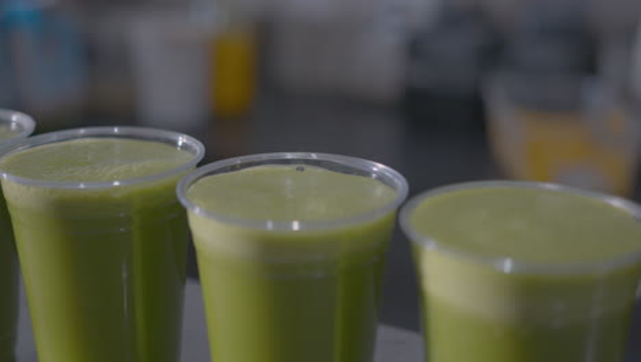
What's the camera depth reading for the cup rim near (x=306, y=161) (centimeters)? 51.3 centimeters
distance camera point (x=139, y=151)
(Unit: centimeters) 53.0 centimeters
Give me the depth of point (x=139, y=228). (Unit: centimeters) 50.0 centimeters
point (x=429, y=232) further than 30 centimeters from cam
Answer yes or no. yes
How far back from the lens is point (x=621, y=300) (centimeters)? 45.6 centimeters
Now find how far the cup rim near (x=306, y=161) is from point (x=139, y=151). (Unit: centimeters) 7.7 centimeters
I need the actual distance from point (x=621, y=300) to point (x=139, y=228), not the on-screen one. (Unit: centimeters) 19.9 centimeters
